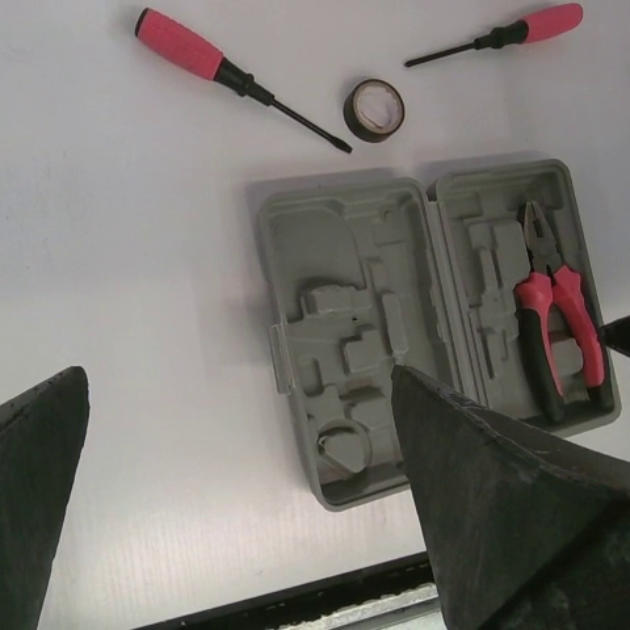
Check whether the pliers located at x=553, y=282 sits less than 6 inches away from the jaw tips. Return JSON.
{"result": false}

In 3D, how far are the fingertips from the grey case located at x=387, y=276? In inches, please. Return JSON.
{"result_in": 9.1}

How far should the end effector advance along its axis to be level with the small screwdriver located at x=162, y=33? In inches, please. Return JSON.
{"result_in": 9.9}

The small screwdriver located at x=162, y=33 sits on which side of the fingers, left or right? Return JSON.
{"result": "left"}

